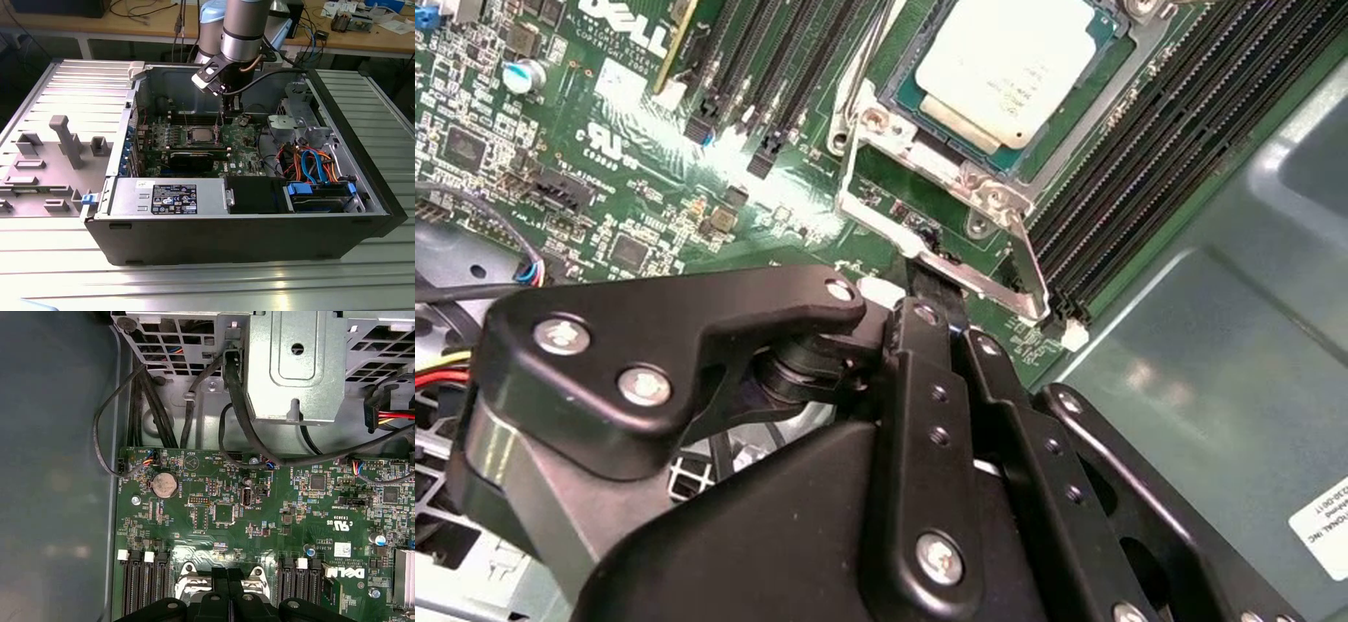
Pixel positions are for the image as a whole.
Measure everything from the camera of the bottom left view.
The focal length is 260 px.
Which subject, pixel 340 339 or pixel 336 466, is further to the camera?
pixel 336 466

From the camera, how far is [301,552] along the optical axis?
0.673ft

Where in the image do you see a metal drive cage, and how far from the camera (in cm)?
(291, 369), 12.6 cm

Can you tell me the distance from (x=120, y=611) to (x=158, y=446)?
0.14 meters

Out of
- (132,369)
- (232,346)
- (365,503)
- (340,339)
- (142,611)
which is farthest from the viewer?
(132,369)

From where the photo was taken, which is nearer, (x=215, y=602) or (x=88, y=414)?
(x=215, y=602)

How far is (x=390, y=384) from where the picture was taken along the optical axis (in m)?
0.21

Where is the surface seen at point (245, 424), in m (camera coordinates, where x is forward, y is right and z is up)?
(0.140, 0.021, 0.025)

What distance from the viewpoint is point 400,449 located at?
0.22 meters

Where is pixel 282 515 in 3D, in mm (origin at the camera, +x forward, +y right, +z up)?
(206, 60, -37)

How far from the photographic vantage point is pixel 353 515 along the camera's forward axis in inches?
8.03

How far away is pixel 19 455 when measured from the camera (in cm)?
10.8

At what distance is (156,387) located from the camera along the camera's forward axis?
22.9 centimetres

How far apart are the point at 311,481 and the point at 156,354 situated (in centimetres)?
15.2

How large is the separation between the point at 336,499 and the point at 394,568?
7.1 cm

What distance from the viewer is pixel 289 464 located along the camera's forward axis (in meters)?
0.20

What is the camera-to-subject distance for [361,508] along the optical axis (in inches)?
8.03

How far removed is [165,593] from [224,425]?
0.15m
